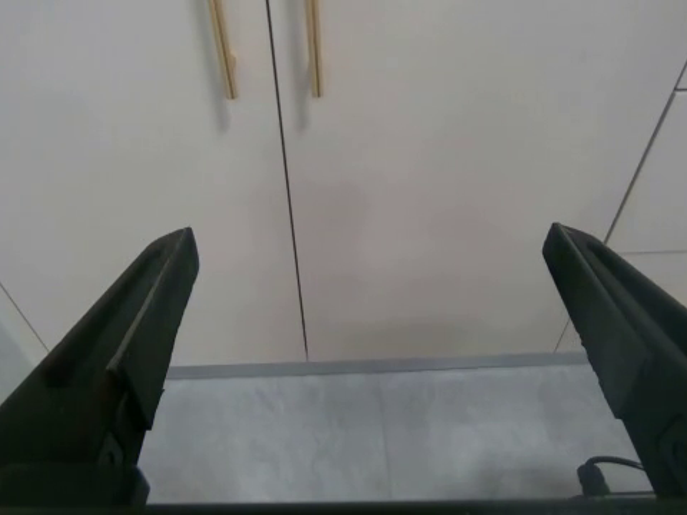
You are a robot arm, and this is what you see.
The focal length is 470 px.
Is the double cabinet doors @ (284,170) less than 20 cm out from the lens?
No.
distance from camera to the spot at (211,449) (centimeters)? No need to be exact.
Around 76 cm.
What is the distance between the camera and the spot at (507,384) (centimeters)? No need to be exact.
Around 85 cm.
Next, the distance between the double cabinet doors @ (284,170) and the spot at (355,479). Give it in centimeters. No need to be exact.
Around 50 cm.
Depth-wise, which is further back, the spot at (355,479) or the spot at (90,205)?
The spot at (355,479).
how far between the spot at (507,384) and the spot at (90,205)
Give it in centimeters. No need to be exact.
Around 73 cm.
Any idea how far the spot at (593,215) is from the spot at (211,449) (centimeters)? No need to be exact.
Around 68 cm.
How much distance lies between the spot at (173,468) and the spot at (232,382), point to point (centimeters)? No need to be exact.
Around 17 cm.
